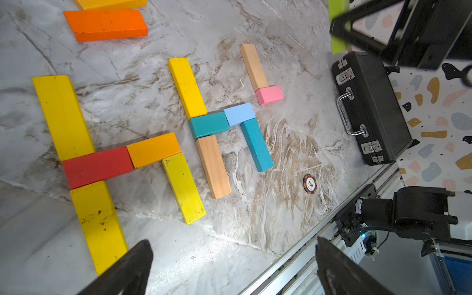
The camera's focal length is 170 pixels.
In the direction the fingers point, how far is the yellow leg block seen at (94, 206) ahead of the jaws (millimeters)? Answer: 74 mm
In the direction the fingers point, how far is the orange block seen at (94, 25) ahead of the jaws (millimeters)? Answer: 199 mm
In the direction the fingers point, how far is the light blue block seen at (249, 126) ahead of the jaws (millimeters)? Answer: 223 mm
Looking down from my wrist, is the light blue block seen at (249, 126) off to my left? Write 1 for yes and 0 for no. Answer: 0
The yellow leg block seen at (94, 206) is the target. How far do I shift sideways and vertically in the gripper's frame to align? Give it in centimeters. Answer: 15.0 cm left, then 4.0 cm down
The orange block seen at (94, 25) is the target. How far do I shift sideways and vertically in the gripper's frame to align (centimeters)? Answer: 17.9 cm left, then 13.0 cm up
